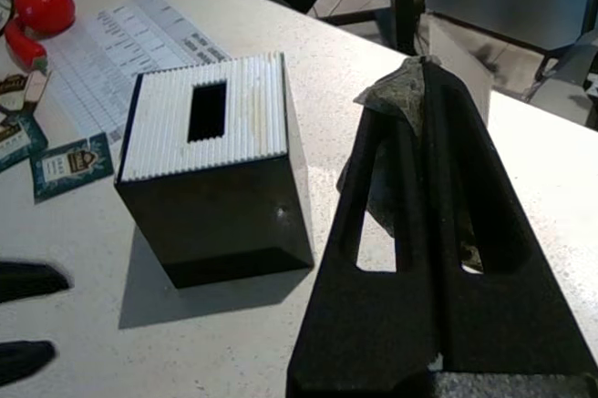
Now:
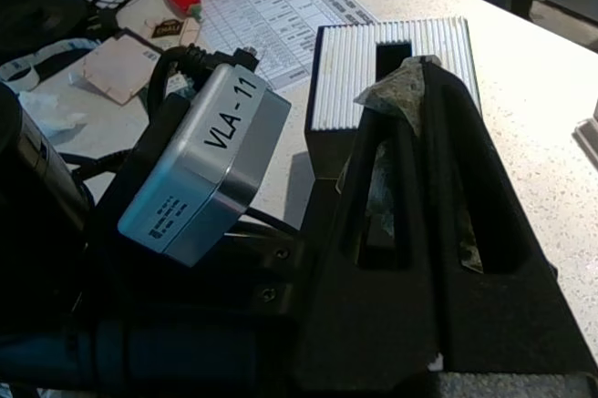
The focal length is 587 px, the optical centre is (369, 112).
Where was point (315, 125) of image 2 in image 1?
[125, 176]
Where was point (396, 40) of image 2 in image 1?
[213, 81]
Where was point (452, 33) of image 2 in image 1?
[267, 68]
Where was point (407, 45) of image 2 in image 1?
[222, 84]
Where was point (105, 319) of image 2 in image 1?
out of view
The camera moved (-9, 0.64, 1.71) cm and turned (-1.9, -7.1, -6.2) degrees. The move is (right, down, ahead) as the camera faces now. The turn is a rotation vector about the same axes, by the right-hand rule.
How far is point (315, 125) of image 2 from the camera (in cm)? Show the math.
Same point in image 1: (125, 176)
Lens distortion: small
Without the rotation = (125, 176) rotated by (1.9, 7.1, 6.2) degrees = (203, 132)
Disparity in x = 203 − 315 = -112 px
Pixels from centre = 203 − 369 = -166 px
Depth = (focal length × move right − pixels from centre × move ahead) / disparity = (587 × (-9) − (-166) × 1.71) / (-112) = (-5283 − (-283.86)) / (-112) = -4999.14 / (-112) = 44.6 cm
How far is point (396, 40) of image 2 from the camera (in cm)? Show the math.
Same point in image 1: (213, 81)
Lens distortion: small
Without the rotation = (213, 81) rotated by (1.9, 7.1, 6.2) degrees = (293, 50)
Disparity in x = 293 − 396 = -103 px
Pixels from centre = 293 − 369 = -76 px
Depth = (focal length × move right − pixels from centre × move ahead) / disparity = (587 × (-9) − (-76) × 1.71) / (-103) = (-5283 − (-129.96)) / (-103) = -5153.04 / (-103) = 50.0 cm
